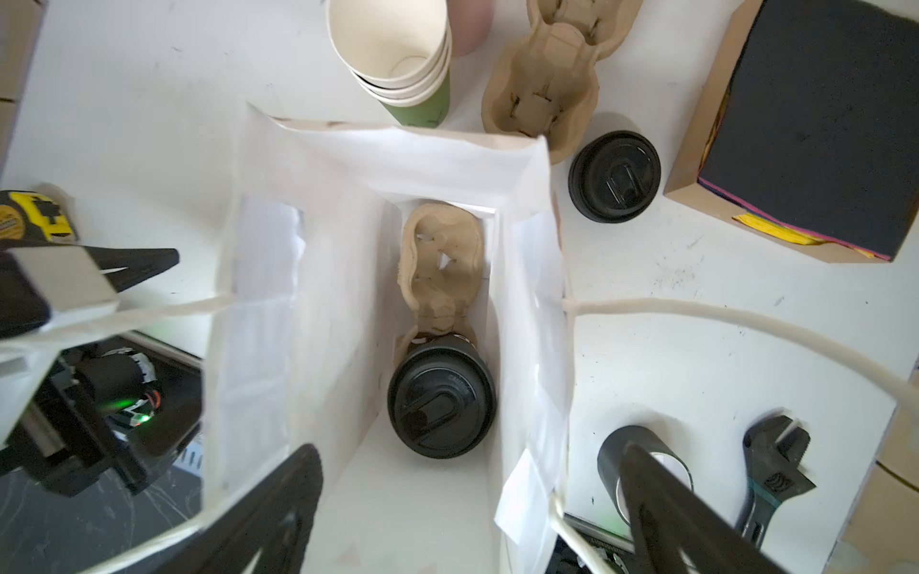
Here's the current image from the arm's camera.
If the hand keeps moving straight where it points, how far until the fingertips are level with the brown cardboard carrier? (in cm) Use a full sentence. The along-axis distance from the fingertips to the brown cardboard carrier works out to 24.0 centimeters.
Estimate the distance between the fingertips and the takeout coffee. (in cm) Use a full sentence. Distance from the claw tips to the takeout coffee is estimated at 16.5 centimeters.
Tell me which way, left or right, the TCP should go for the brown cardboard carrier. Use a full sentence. Measured against the claw, the brown cardboard carrier lies left.
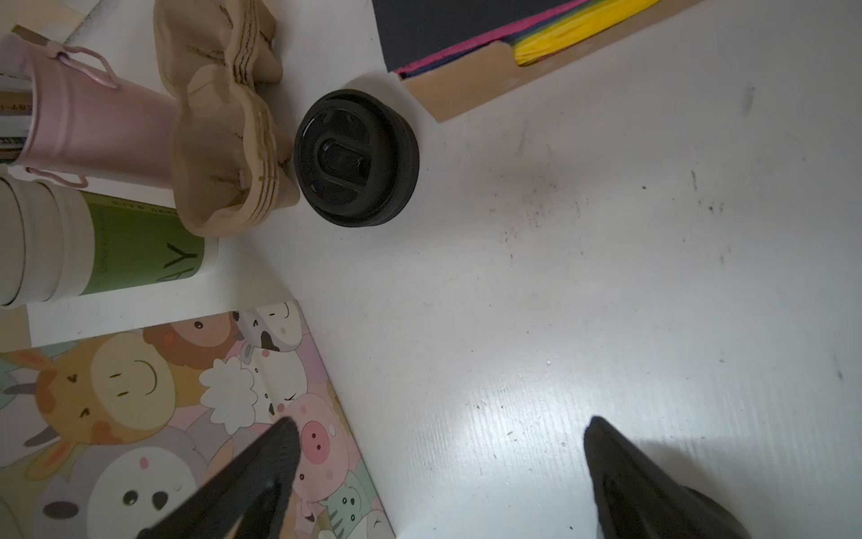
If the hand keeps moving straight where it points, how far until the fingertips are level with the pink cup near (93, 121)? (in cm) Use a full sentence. The along-axis distance from the fingertips to the pink cup near (93, 121) works out to 20.6 centimeters.
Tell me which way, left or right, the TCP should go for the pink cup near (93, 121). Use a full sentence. Measured against the claw, the pink cup near (93, 121) lies left.
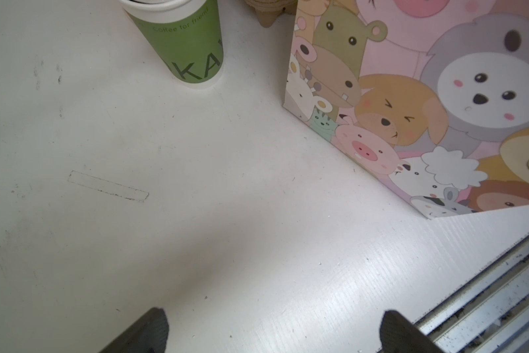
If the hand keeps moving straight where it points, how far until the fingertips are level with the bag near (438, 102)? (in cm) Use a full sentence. The along-axis distance from the fingertips to the bag works out to 8.4 centimeters.
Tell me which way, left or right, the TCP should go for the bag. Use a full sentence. Measured against the claw, the bag lies right.
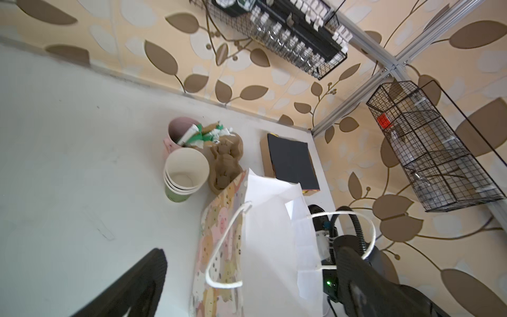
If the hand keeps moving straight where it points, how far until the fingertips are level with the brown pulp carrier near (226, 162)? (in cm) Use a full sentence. The along-axis distance from the fingertips to the brown pulp carrier near (226, 162) works out to 40.8 centimeters.
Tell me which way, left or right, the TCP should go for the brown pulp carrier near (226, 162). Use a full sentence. Measured against the claw, the brown pulp carrier near (226, 162) lies left.
